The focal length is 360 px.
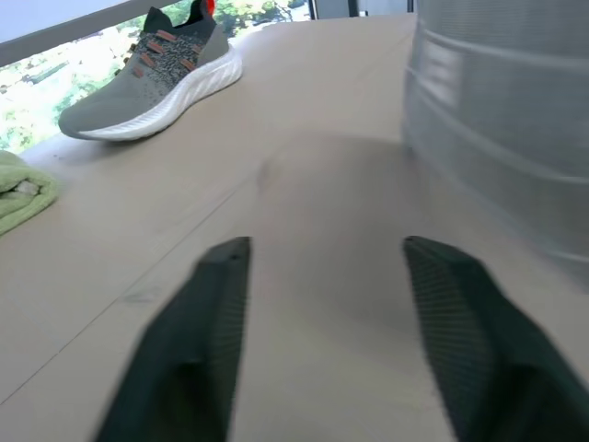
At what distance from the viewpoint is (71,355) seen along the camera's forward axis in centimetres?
20.9

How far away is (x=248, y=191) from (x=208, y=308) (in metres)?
0.231

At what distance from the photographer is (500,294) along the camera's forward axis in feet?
0.228

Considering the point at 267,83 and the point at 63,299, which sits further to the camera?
the point at 267,83

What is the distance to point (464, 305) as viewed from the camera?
2.71 inches

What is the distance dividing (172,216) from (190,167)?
2.69 inches

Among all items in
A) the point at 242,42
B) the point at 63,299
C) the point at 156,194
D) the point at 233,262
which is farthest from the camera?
the point at 242,42

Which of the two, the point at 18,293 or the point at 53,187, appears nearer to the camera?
the point at 18,293

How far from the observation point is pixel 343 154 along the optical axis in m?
0.304

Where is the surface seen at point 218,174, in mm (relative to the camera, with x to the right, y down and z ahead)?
(-66, -44, 319)

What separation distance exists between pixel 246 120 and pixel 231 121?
0.67 inches

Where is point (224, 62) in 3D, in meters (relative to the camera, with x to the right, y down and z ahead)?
(-0.085, -0.195, 0.436)

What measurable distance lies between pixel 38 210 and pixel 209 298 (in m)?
0.339

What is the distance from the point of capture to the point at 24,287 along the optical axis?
26.0 cm

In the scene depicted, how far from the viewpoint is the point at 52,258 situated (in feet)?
0.917

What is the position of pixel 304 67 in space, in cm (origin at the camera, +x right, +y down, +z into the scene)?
(1.2, -19.9, 46.0)

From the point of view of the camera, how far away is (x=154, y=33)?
0.385m

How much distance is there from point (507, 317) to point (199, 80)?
1.402 ft

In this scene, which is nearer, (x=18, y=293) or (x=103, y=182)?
(x=18, y=293)

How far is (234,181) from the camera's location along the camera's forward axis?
1.005 ft

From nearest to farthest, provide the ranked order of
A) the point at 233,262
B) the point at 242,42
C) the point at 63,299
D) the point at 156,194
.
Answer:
the point at 233,262 < the point at 63,299 < the point at 156,194 < the point at 242,42

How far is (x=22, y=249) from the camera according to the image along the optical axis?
296 millimetres

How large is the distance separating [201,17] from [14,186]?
0.266 metres
